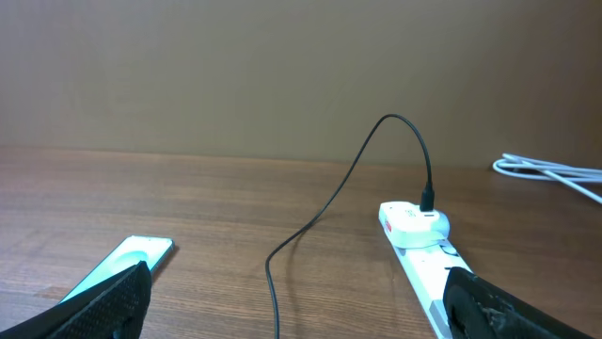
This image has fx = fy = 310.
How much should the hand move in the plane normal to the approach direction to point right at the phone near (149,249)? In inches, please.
left: 7.3 in, then down: 6.9 in

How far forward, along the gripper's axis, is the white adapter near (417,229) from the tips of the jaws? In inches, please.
approx. 8.5 in

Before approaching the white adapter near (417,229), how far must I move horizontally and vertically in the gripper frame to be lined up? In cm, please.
right: 13.4 cm, then down: 13.5 cm

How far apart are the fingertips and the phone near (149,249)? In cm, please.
approx. 34.2 cm

